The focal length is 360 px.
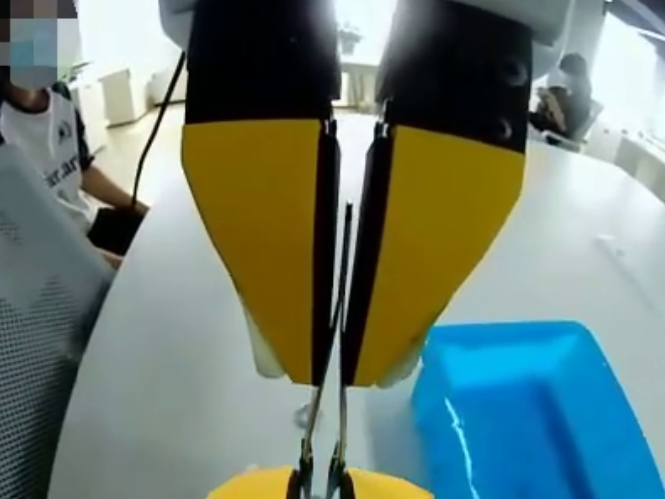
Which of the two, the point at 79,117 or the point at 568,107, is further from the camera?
the point at 568,107

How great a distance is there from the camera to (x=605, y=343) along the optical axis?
242mm

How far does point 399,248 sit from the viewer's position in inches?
2.10

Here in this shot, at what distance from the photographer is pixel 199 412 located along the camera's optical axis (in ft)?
0.582

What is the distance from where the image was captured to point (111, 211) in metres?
0.776

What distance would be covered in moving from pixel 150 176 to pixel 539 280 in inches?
95.52

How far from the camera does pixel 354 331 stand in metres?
0.061

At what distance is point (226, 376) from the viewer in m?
0.200

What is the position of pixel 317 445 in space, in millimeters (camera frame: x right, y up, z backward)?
(-8, -103, -167)

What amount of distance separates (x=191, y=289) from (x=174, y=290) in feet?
0.046

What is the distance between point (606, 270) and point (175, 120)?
3.863 m

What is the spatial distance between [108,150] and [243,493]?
3.476 m

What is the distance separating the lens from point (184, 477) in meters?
0.144

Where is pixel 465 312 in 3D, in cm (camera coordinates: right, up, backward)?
(10.4, -4.7, -26.1)

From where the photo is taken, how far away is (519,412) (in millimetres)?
185

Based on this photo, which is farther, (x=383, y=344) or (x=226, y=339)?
(x=226, y=339)

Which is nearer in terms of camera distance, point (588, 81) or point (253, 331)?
point (253, 331)

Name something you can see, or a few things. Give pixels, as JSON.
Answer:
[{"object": "thin steel tweezers", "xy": [339, 425]}]
